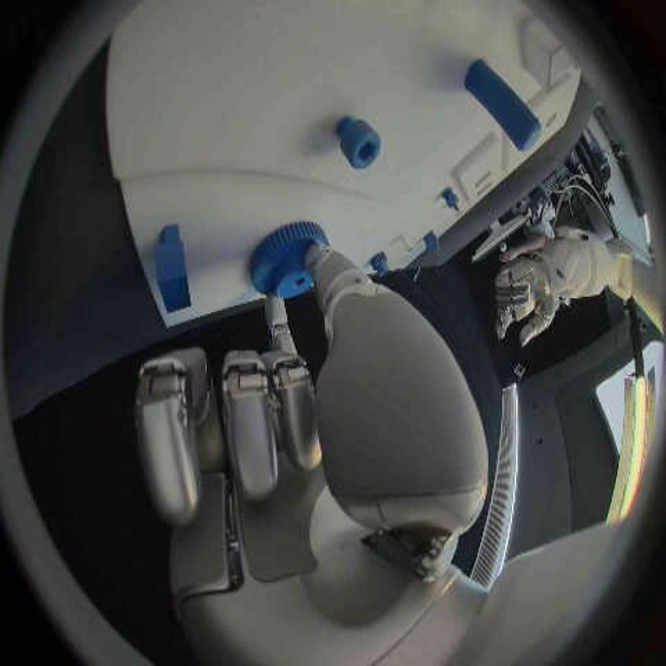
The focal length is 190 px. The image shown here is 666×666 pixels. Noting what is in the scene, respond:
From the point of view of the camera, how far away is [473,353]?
1506 millimetres

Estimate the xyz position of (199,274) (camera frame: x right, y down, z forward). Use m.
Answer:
(-0.077, -0.028, 0.094)

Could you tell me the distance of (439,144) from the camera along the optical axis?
0.087 meters

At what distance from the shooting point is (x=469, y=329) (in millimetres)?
1615

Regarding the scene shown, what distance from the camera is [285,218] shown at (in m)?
0.095

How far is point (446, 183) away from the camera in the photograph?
0.464 ft

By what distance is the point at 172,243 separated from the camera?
0.197ft

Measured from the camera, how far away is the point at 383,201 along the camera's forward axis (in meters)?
0.127

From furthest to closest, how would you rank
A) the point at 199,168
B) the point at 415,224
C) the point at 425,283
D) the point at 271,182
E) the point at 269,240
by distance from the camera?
the point at 425,283 → the point at 415,224 → the point at 269,240 → the point at 271,182 → the point at 199,168

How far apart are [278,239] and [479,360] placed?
2.174 m

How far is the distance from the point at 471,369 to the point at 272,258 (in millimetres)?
1804

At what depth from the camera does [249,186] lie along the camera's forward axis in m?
0.063

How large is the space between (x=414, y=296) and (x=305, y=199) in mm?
1175

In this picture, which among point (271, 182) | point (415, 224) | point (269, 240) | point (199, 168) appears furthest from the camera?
point (415, 224)

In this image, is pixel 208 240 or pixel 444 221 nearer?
pixel 208 240

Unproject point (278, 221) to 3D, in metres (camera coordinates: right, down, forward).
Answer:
(-0.028, -0.049, 0.094)

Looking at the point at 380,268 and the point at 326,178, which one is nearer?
the point at 326,178

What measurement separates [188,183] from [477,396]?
6.274ft

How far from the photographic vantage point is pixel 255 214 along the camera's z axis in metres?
0.081

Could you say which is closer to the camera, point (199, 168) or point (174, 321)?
point (199, 168)

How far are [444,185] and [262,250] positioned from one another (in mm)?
179

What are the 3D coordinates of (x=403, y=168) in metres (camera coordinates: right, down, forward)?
(0.048, -0.085, 0.098)

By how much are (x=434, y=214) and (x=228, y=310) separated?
0.253m
